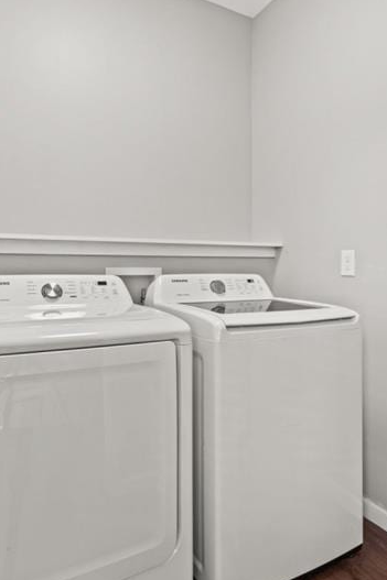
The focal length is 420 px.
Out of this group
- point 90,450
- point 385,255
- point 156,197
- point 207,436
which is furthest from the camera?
point 156,197

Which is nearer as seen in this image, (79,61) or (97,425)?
(97,425)

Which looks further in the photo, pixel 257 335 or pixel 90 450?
pixel 257 335

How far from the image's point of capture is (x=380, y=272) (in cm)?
163

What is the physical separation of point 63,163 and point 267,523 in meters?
1.57

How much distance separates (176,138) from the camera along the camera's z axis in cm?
207

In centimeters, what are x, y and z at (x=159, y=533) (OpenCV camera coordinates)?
(-9, 64, 113)

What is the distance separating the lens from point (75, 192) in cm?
184

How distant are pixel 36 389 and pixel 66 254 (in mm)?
883

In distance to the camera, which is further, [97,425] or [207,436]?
[207,436]

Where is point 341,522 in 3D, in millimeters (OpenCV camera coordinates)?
(494, 775, 1433)

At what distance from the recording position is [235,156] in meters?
2.27

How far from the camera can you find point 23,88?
1717 millimetres

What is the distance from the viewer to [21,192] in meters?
1.73

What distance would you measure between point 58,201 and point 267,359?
1129 millimetres

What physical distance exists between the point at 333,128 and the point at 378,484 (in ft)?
4.86

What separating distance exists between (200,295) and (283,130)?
977 millimetres

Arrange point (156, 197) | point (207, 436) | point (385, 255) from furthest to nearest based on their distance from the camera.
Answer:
point (156, 197), point (385, 255), point (207, 436)

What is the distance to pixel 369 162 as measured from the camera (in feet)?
5.43

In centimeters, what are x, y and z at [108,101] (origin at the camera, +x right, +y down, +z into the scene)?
(-39, -87, 190)

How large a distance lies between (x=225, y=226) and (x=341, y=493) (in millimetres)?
1345

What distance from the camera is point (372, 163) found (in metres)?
1.65

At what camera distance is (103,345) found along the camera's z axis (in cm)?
105
